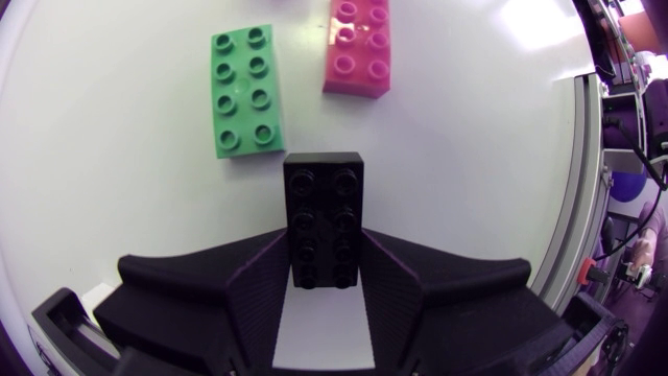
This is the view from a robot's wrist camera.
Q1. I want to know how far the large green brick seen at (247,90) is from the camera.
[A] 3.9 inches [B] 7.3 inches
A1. A

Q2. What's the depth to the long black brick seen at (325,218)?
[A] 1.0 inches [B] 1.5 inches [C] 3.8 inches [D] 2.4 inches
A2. C

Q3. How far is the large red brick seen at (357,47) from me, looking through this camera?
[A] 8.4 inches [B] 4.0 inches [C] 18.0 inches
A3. B

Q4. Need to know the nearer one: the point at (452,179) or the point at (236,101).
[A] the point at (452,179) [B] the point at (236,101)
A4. B

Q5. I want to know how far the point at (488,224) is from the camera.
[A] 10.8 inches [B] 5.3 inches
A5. B

